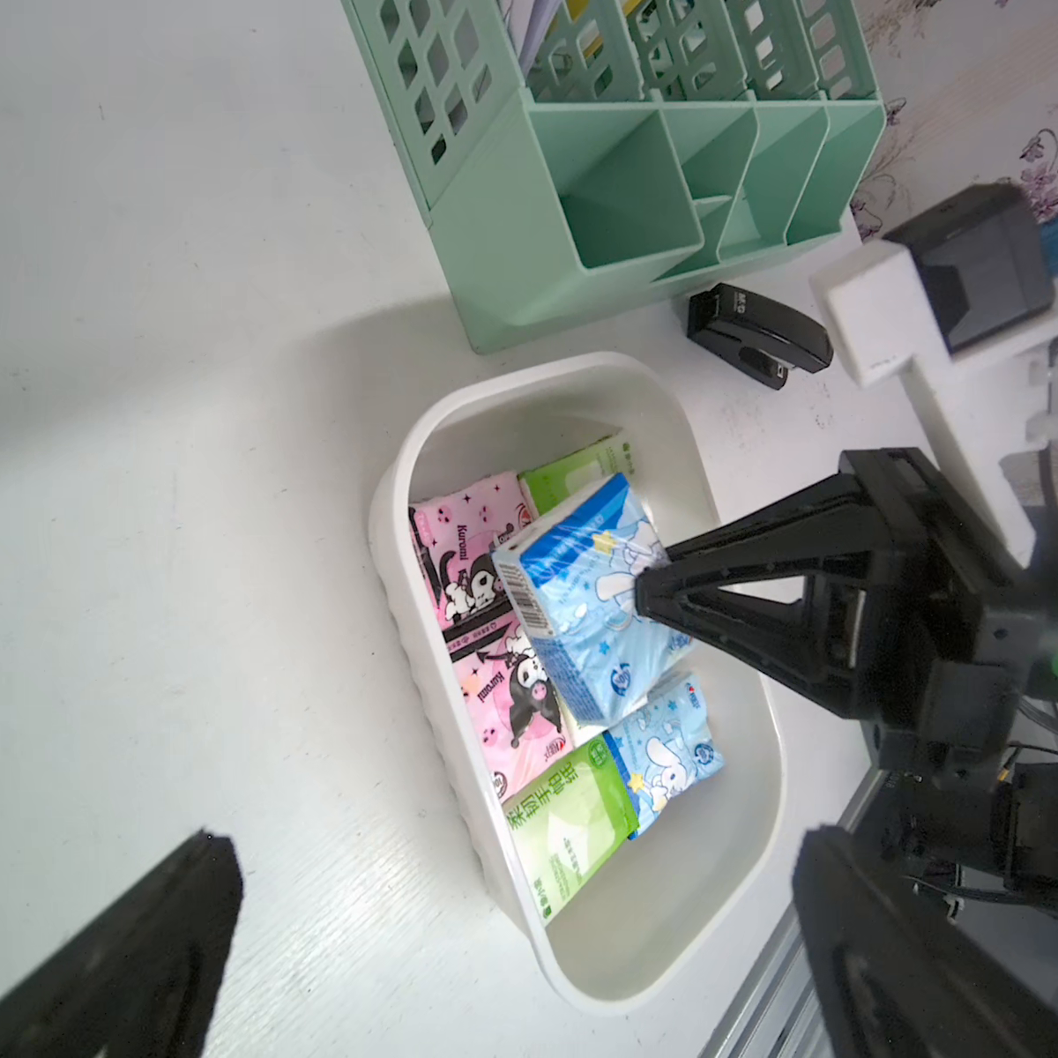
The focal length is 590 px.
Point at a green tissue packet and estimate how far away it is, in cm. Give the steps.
Position in the image: (569, 817)
Endpoints: (533, 781), (602, 864)
Size in pixels = √((602 - 533)² + (864 - 781)²) = 108 px
True size ≈ 5.0 cm
Distance from the camera = focal length · true size / size in pixels = 590 · 5.0 / 108 = 27.3 cm
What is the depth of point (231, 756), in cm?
23.1
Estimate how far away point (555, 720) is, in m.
0.271
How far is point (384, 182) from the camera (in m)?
0.295
